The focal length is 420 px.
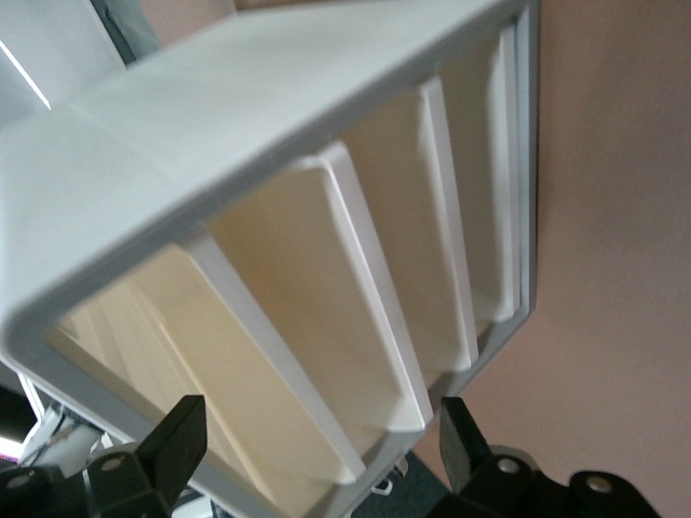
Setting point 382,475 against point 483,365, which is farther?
point 483,365

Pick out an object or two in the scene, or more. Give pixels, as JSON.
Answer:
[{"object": "drawer fronts", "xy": [324, 303]}]

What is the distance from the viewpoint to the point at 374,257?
0.711 ft

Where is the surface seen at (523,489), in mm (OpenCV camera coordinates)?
(41, 53, 97)

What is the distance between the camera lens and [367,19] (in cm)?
25.7

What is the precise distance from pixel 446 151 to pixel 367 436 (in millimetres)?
237

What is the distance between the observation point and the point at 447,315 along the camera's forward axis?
1.102ft

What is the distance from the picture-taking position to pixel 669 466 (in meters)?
0.387

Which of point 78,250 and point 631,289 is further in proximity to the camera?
point 631,289

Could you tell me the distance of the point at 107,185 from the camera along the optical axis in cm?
17.9

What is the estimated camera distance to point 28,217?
0.179 metres

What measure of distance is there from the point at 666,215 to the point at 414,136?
15.9 cm

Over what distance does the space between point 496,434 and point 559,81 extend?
594mm

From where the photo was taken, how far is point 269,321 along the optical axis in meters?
0.200

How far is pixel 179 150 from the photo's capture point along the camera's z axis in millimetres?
183

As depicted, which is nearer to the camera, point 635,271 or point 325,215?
point 325,215

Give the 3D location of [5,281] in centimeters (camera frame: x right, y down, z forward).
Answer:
(-11.6, 0.6, 14.0)

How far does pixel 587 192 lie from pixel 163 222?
260 millimetres
